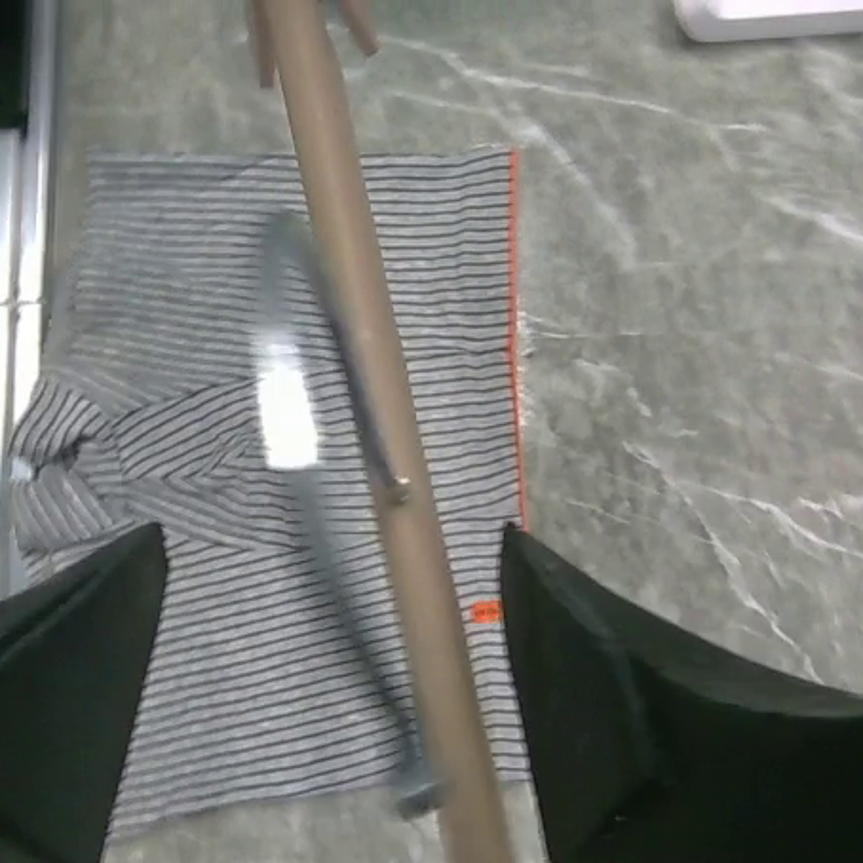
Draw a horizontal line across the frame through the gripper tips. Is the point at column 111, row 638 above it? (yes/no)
No.

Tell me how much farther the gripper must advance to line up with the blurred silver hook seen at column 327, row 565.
11.9 centimetres.

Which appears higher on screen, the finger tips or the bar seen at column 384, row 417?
The bar seen at column 384, row 417.

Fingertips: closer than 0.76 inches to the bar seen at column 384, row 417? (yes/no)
No.

